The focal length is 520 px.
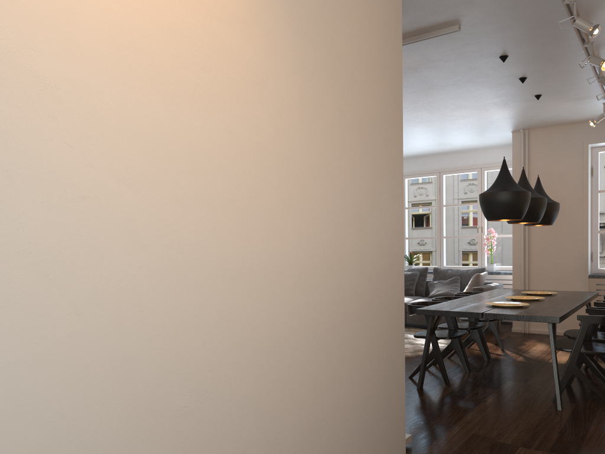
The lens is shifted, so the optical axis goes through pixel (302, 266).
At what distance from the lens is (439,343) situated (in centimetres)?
642

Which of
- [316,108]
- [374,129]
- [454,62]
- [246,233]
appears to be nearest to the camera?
[246,233]

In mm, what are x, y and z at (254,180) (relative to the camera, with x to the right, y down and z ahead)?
(-162, -291, 1776)

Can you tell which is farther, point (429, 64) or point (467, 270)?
point (467, 270)

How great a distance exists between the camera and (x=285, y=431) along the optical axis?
1.92 metres

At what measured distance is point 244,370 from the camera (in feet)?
5.70

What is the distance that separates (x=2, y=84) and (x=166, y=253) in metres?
0.56

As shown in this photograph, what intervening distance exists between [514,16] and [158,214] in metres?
3.31

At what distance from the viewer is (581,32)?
3906mm

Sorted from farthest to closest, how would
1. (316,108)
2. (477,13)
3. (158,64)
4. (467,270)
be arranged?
(467,270)
(477,13)
(316,108)
(158,64)

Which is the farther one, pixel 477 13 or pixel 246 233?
pixel 477 13

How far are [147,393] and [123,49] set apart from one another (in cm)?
91

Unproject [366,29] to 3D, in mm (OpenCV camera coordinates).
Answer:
(293, -1092, 2414)

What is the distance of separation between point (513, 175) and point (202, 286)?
21.9 ft

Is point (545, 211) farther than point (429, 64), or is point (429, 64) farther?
point (545, 211)

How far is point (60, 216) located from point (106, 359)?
37 centimetres

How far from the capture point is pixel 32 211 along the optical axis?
1.16 m

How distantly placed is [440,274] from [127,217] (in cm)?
734

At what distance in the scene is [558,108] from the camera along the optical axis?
19.9 ft

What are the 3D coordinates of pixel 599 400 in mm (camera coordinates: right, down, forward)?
(2272, 1026, 3998)

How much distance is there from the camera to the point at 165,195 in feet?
4.79

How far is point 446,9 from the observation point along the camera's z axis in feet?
11.6

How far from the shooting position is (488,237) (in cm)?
813
